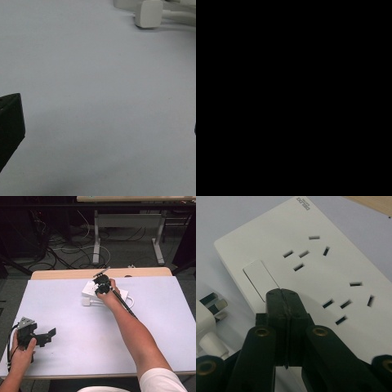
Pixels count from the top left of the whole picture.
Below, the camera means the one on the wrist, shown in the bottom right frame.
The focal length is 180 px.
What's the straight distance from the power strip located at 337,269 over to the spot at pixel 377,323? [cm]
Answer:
4.2
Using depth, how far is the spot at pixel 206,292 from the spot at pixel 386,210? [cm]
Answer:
20.4
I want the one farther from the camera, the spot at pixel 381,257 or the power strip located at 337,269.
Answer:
spot at pixel 381,257
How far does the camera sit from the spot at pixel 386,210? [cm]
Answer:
20.7
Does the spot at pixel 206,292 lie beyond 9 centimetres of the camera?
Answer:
yes
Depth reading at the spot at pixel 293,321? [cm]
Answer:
7.5
